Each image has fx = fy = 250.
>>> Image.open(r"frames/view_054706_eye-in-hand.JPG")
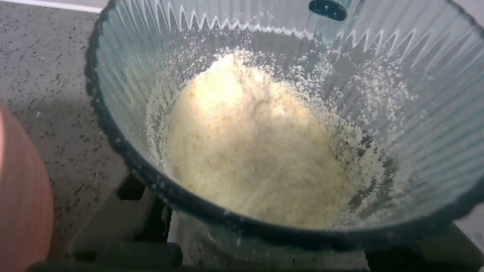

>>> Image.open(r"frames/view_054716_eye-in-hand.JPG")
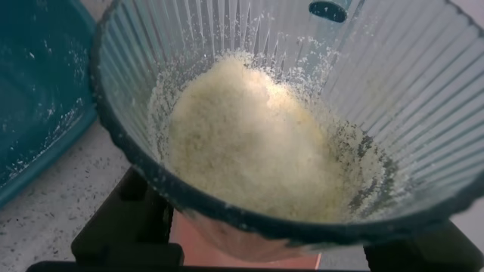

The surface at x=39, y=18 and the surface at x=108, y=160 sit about 4.3 inches from each other.
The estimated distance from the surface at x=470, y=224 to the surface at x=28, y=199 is 22.0 inches.
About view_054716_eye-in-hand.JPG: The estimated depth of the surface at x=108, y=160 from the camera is 7.9 inches.
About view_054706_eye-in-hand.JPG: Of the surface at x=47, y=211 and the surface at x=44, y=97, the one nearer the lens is the surface at x=47, y=211.
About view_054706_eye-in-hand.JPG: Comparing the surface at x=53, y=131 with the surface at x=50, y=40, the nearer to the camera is the surface at x=53, y=131.
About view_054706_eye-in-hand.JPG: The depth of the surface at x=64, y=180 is 5.4 inches.
